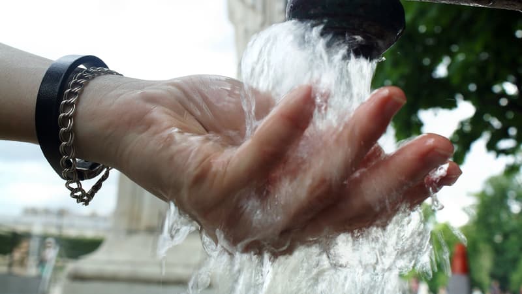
If I'm looking through this camera, how far away is the black leather cuff bracelet seen at (53, 111), in inches? No need to be exact.
19
What is the depth value of point (252, 81), in inches? No need to be exact.
19
Quick check: how far is point (259, 232) from the black leather cuff bracelet seen at (53, 111), in inches? No need to be exact.
6
